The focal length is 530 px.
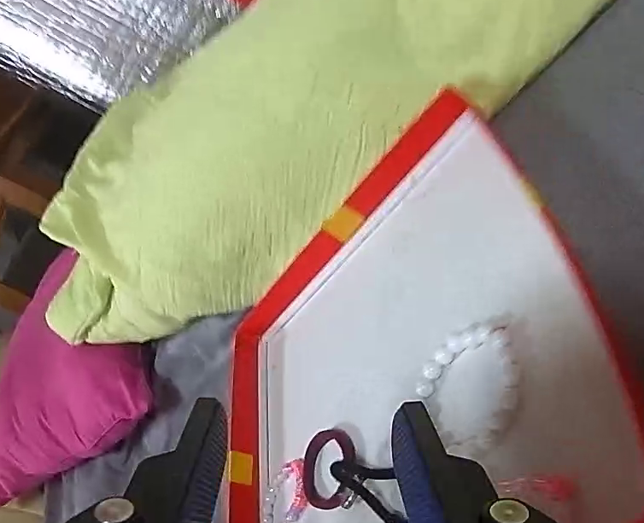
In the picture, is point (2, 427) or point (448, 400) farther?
point (2, 427)

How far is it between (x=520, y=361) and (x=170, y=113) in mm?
352

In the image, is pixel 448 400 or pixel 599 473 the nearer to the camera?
pixel 599 473

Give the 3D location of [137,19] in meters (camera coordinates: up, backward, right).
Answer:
(0.457, -0.864, -0.341)

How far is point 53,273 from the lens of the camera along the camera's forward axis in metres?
0.763

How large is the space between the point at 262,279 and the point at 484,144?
23.0 centimetres

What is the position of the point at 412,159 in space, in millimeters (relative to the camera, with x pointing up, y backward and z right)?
(66, -334, 59)

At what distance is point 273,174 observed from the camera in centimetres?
37.9

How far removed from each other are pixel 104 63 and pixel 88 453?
730mm

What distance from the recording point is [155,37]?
89.3 cm

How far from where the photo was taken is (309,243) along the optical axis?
38.1 cm

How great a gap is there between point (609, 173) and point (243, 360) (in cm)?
30.8

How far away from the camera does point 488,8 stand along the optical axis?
270 mm

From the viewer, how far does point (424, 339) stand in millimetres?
272

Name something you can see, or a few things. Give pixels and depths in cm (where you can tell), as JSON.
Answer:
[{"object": "shallow red cardboard tray", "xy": [608, 351], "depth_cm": 17.3}, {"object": "long pillow", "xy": [377, 31], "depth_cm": 31.4}, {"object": "white bead bracelet", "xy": [465, 362]}, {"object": "square cushion", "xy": [66, 415], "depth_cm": 60.9}, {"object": "dark maroon ring-shaped band", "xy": [326, 469]}]

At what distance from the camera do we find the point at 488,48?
28.4 cm

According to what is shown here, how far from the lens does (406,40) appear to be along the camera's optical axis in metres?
0.309

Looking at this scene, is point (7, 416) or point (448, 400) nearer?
point (448, 400)
